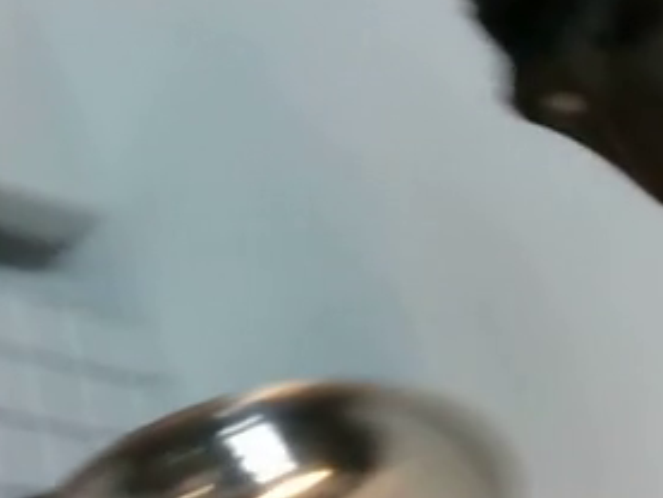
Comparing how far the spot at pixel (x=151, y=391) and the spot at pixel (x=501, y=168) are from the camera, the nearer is the spot at pixel (x=501, y=168).
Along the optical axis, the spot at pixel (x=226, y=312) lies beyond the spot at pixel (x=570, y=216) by 16.3 centimeters.
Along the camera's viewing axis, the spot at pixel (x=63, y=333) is 82.3 centimeters out.
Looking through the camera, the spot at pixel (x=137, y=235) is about 91.8 centimeters away.
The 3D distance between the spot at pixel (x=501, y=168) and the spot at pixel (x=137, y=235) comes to 29.0 centimeters.
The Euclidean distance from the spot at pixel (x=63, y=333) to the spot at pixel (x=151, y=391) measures 6.4 centimeters.
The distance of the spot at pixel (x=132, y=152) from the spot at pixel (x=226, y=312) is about 15.9 centimeters.
